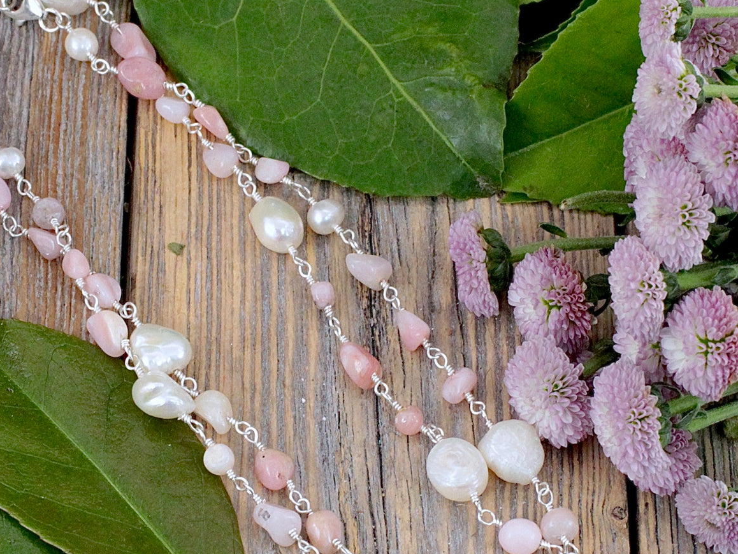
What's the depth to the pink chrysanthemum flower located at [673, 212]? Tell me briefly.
250 millimeters, roughly.
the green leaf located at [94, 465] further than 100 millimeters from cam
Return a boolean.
True
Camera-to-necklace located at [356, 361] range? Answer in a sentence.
The camera is 285 millimeters from the necklace located at [356, 361].
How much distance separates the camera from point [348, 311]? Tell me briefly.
296 millimeters.
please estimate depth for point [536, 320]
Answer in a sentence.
It's roughly 272 millimeters from the lens.
